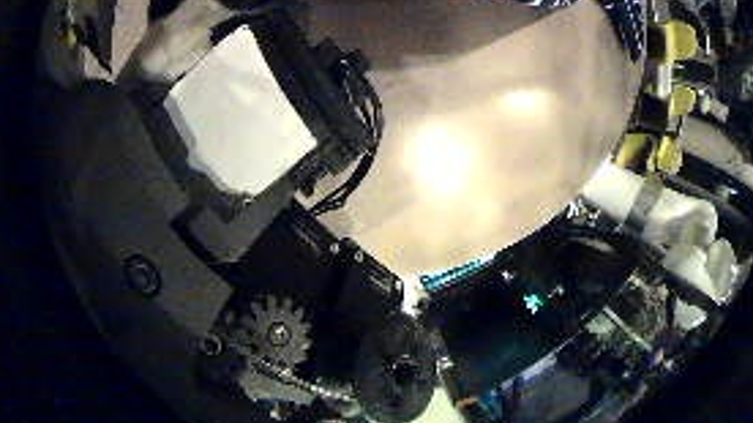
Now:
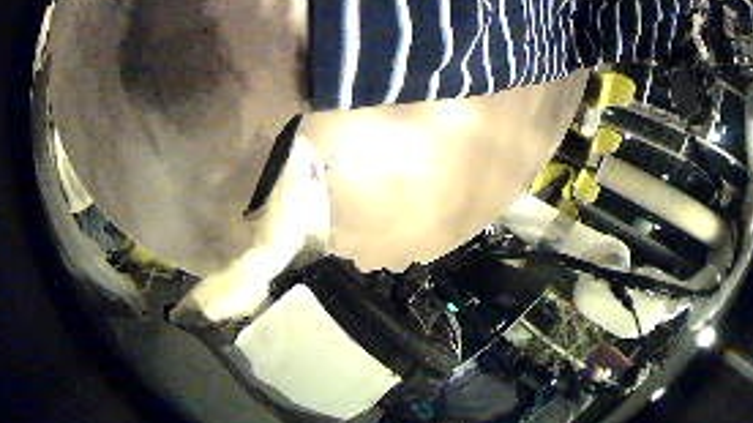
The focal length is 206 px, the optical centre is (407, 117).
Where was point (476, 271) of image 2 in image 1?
[562, 256]
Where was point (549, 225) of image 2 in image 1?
[636, 193]
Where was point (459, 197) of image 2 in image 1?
[534, 166]
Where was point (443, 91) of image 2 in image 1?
moved
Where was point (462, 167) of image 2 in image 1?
[531, 129]
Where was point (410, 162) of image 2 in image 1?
[470, 125]
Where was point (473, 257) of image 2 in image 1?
[558, 242]
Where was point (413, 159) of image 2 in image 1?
[472, 122]
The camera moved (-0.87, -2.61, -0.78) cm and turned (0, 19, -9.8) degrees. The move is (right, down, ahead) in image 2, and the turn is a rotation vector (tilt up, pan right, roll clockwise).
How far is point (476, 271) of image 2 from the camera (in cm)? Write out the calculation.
In image 1: (562, 256)
Lens distortion: too large to triangulate
Estimated depth ≈ 39.6 cm
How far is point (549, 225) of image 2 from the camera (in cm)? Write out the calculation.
In image 1: (636, 193)
Lens distortion: too large to triangulate
Estimated depth ≈ 32.4 cm
